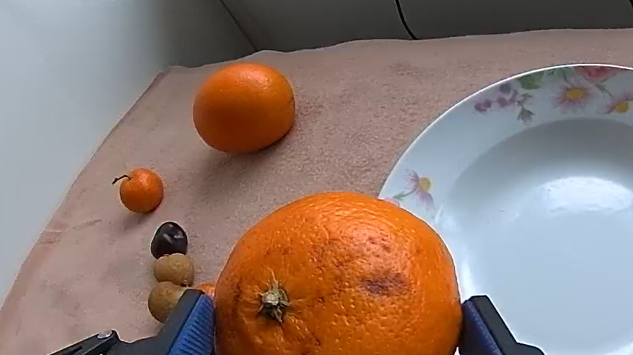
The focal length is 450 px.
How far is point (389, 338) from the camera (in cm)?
9.5
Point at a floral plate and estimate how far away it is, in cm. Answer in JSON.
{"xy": [601, 200], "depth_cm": 17.5}
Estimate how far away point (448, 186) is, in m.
0.20
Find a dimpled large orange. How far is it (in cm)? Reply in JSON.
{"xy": [338, 308], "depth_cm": 9.7}
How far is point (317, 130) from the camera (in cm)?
30.3
